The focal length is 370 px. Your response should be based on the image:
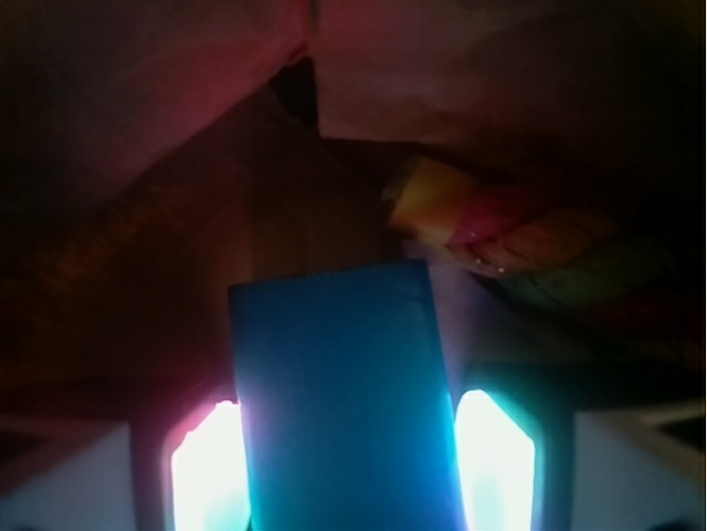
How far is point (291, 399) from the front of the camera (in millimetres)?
48

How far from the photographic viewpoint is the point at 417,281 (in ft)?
0.159

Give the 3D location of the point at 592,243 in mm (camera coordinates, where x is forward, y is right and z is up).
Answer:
(55, 40, 4)

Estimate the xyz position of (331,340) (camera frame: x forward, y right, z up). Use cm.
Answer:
(4.8, -0.1, -0.9)

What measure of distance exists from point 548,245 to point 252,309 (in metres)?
0.045

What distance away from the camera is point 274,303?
49mm

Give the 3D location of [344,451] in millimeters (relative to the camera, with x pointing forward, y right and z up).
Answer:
(47, 1, -24)

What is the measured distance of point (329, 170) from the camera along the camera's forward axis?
0.220ft

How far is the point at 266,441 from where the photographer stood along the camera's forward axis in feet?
0.156

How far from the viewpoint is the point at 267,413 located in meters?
0.048

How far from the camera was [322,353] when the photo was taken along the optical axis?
4.8 cm

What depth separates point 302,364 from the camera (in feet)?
0.159

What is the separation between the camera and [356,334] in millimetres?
48
